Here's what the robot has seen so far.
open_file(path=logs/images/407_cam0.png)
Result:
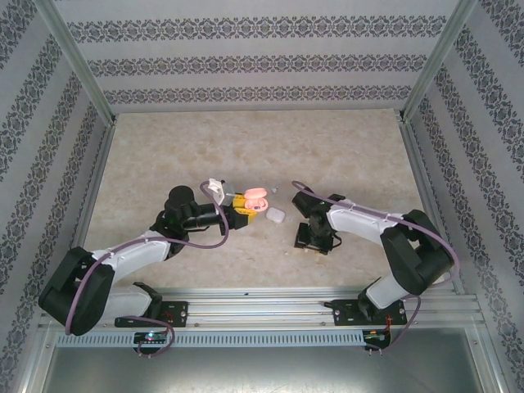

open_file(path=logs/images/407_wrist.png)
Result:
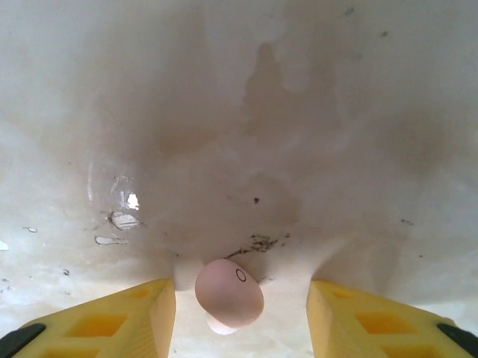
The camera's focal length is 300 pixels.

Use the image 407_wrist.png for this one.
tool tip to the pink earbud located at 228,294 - 15 millimeters
